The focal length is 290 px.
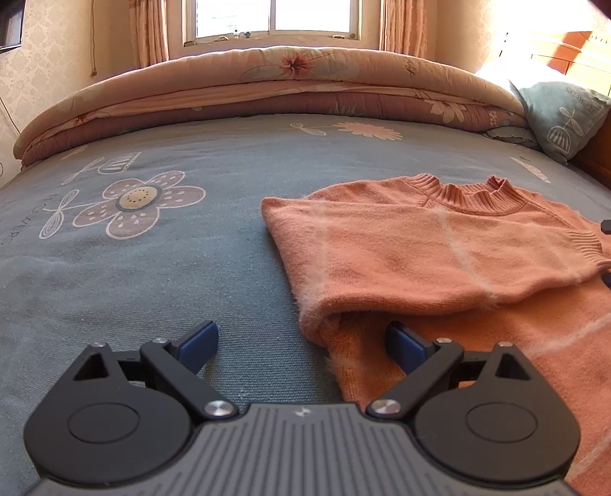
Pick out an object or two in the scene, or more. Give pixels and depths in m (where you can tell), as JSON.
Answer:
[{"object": "orange knit sweater", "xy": [419, 248], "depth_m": 0.203}, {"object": "blue-green pillow", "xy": [561, 114]}, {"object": "window", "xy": [275, 17]}, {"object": "blue-grey bedspread", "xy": [152, 266], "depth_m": 0.201}, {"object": "rolled floral quilt", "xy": [267, 87], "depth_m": 0.647}]

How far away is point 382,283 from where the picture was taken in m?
0.159

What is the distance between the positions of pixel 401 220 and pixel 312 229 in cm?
8.2

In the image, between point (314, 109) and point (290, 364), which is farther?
point (314, 109)

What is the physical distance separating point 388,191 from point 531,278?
0.175 meters

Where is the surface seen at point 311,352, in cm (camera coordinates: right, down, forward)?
(0.5, 5.1, 14.5)

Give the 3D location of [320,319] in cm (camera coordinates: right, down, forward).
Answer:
(0.9, 3.1, 13.9)

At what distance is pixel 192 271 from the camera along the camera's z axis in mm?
197

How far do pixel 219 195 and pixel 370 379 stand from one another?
247 mm

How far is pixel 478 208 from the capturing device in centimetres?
28.2

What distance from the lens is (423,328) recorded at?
150 millimetres

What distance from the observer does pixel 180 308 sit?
6.62 inches

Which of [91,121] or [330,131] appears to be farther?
[91,121]

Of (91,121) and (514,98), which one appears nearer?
(91,121)

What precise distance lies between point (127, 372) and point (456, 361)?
0.372 ft

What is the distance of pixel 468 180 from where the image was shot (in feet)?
1.195

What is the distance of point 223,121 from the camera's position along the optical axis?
0.642m

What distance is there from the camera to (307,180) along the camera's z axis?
1.067ft
